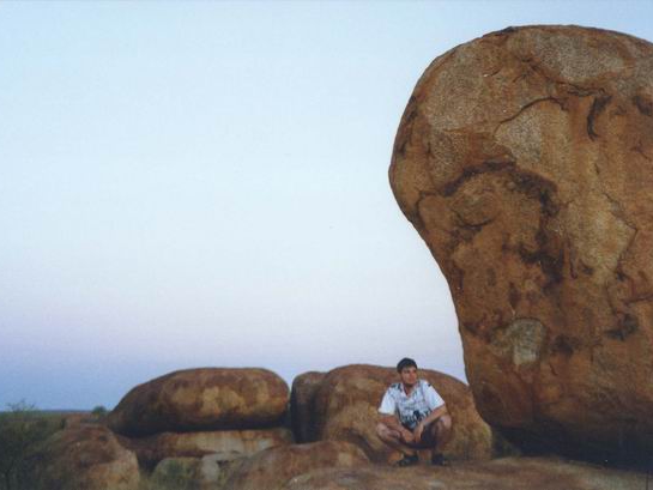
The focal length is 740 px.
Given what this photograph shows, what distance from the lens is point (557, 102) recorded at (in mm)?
7049

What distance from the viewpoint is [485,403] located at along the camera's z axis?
774 centimetres

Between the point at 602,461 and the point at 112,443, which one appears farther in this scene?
the point at 112,443

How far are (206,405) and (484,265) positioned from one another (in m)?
9.66

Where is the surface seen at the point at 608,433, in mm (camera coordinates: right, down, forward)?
(2636, 1761, 6995)

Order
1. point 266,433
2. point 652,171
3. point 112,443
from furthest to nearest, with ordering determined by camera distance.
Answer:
1. point 266,433
2. point 112,443
3. point 652,171

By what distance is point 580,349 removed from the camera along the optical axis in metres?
6.89

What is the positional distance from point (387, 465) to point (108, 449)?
5747 mm

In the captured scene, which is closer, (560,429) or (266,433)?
(560,429)

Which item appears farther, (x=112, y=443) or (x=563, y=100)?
(x=112, y=443)

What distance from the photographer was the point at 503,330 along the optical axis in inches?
287

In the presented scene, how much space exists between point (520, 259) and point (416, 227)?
118cm

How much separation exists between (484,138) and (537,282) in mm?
1457

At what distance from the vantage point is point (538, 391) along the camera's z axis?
23.5 feet

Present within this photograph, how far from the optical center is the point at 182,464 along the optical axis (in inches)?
531

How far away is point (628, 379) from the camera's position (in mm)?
6664

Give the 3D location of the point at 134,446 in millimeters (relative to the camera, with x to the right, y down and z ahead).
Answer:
(-3970, 4168, 15362)

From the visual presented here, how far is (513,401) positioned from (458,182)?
2.25 meters

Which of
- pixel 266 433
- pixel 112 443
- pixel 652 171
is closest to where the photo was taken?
pixel 652 171

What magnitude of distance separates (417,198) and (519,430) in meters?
2.64

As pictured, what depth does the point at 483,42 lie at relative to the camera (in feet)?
23.9

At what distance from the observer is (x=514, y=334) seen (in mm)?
7228

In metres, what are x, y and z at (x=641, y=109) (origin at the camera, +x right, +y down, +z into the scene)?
(2.86, -1.23, 6.79)
